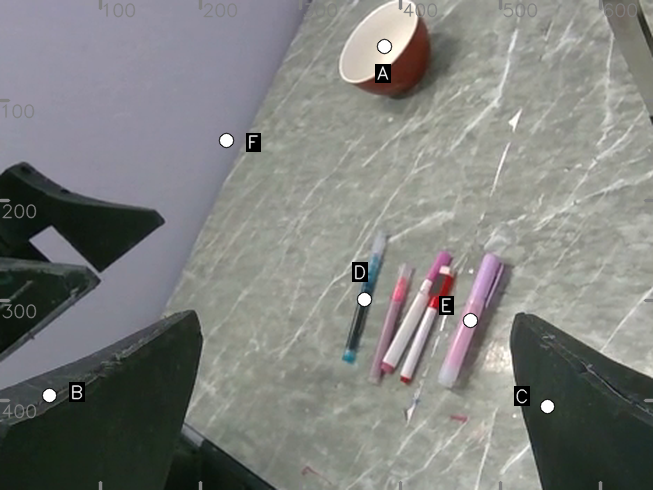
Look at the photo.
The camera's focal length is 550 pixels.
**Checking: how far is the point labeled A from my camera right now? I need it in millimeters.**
681 millimeters

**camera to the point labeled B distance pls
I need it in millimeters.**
92 millimeters

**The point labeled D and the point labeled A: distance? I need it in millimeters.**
327 millimeters

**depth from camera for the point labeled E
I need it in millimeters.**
443 millimeters

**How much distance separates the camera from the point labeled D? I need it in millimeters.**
560 millimeters

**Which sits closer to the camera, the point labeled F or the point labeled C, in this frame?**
the point labeled C

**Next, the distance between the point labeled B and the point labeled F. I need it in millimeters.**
867 millimeters

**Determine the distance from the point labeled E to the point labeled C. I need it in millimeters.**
336 millimeters

